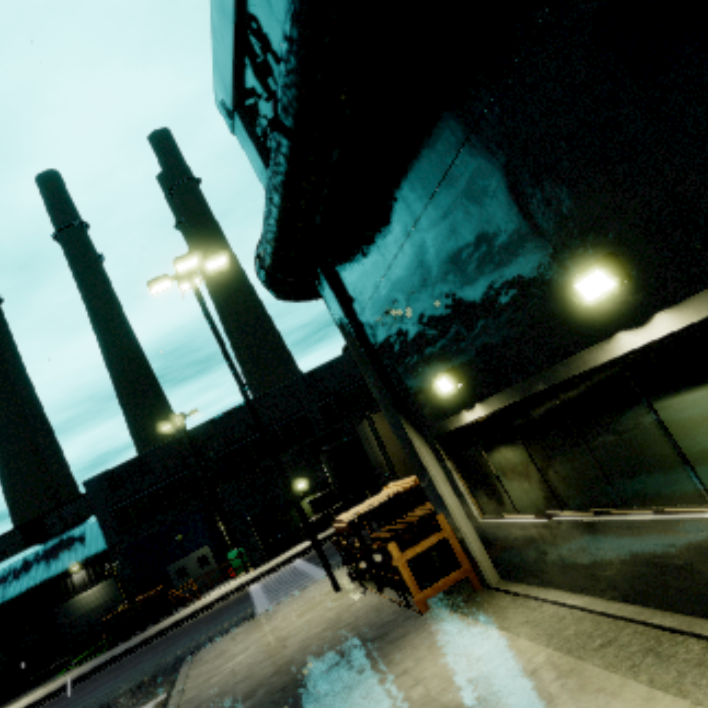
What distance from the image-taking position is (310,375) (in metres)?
53.9

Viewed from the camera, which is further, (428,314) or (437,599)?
(437,599)

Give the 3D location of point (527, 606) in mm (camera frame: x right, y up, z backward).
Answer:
(2413, -3434, -10795)

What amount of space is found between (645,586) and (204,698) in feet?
35.1

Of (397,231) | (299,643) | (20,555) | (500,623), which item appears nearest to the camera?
(397,231)

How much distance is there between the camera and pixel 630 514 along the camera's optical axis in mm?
7772

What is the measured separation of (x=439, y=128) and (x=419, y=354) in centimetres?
450

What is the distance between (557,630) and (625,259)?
5386 mm

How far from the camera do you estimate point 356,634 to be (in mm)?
13905

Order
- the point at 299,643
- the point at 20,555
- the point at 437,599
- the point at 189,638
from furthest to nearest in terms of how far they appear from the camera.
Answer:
the point at 20,555 > the point at 189,638 > the point at 299,643 > the point at 437,599

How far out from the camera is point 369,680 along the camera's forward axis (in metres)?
10.8

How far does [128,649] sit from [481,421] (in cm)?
3209

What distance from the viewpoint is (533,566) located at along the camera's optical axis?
1090cm

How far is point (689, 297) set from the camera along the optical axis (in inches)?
209

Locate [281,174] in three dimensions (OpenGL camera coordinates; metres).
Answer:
(-0.96, 2.39, -8.89)

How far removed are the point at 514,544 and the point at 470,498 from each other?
1.26 metres

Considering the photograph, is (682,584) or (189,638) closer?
(682,584)

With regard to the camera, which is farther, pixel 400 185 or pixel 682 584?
pixel 400 185

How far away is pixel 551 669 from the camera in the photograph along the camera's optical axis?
25.8 ft

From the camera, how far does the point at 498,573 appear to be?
41.2 feet

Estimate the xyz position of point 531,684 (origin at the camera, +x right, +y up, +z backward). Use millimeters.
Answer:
(1748, -3211, -7774)

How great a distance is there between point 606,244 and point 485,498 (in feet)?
22.2

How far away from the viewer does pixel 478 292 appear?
830 cm
